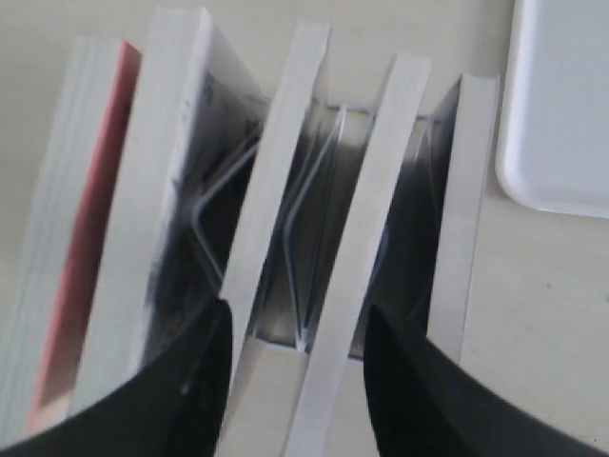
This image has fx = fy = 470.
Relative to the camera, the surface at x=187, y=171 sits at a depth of 16.8 cm.
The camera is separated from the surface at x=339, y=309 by 14.2 cm.
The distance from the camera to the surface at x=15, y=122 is 39.7 cm.
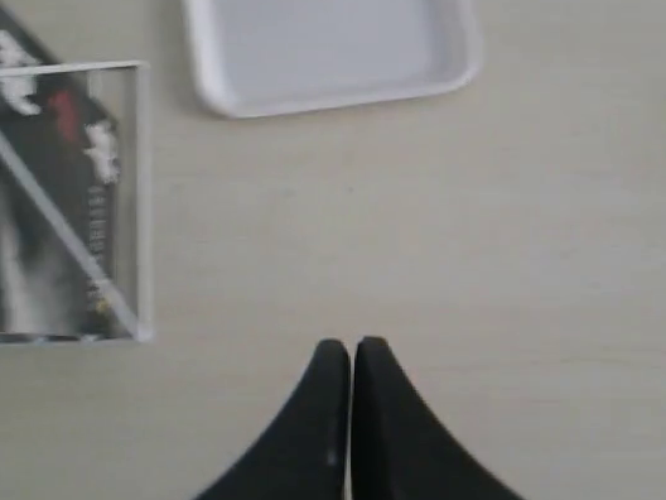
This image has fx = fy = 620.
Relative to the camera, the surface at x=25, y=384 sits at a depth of 41.2 cm.
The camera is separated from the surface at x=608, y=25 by 44.3 cm.
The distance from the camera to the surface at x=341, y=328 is 40.7 cm.
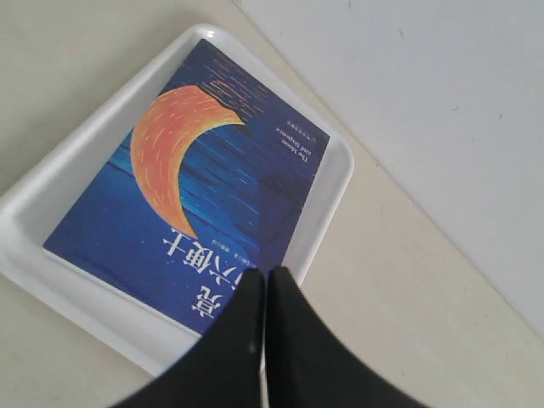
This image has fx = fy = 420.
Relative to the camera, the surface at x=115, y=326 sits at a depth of 26.2 cm.
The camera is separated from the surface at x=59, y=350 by 24.5 cm.
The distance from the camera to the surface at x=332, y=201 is 38.4 cm.
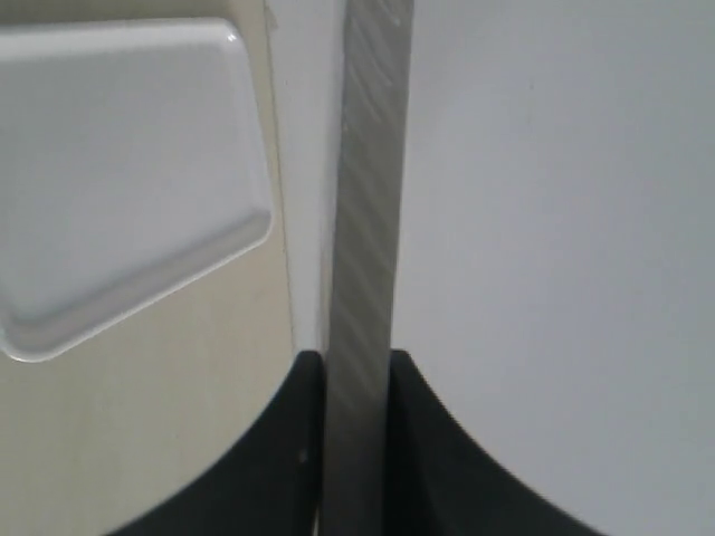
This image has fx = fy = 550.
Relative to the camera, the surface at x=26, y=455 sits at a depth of 36.0 cm.
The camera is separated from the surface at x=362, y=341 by 9.2 cm.
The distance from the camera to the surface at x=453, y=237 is 46.3 cm.
